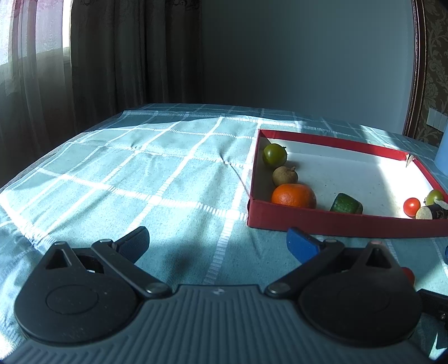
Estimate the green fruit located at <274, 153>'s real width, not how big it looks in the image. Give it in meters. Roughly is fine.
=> roughly 0.03 m
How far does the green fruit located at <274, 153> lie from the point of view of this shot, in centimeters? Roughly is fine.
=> The green fruit located at <274, 153> sits about 27 cm away.
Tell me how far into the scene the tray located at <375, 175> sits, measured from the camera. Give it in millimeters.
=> Approximately 270 mm.
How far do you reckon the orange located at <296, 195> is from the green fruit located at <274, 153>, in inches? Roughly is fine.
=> 4 in or so.
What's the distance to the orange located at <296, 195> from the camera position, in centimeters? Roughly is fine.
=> It's 18 cm away.
